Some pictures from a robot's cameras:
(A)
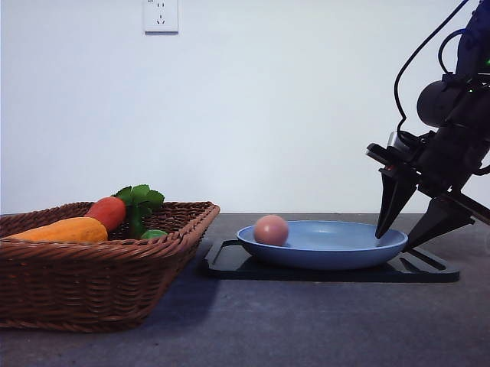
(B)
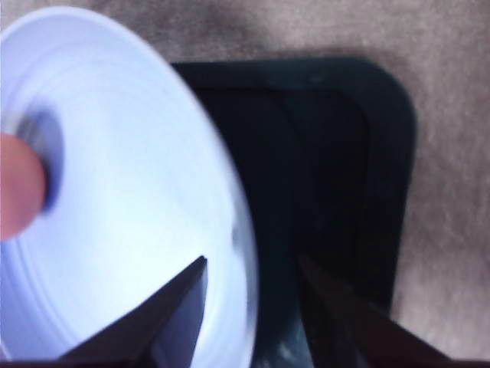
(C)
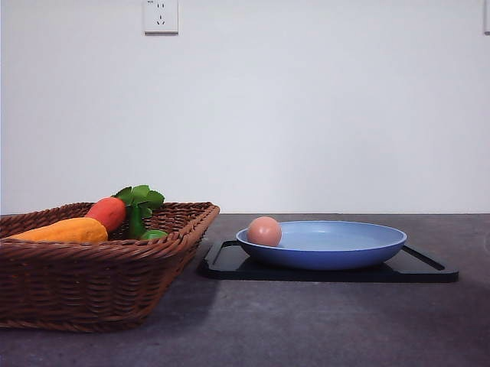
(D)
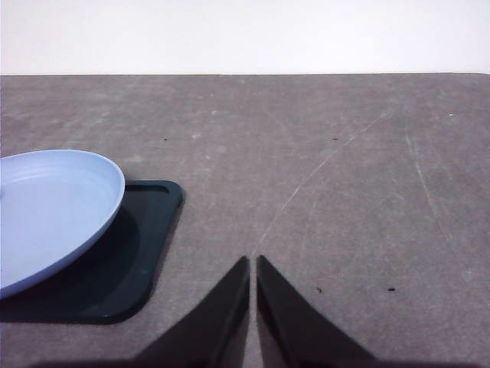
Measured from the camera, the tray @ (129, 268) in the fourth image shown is 26.8 centimetres away.
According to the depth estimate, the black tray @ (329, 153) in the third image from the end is 11.6 centimetres from the camera.
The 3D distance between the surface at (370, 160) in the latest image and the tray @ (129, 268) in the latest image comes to 29.2 centimetres.
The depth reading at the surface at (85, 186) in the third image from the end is 17.7 centimetres.
